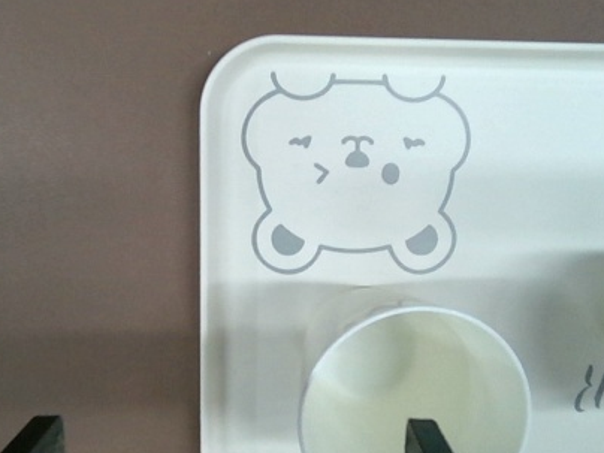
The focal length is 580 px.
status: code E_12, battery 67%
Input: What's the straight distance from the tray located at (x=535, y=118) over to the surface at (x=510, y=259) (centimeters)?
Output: 6.6 cm
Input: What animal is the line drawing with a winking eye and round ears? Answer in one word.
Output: bear
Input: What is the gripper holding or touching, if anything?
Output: Nothing clearly gripped; one finger is over the cup
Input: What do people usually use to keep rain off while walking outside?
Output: an umbrella
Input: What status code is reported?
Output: E_12
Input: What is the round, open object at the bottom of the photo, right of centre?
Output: a white cup
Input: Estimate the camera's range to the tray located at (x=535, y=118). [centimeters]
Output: 27.1 cm
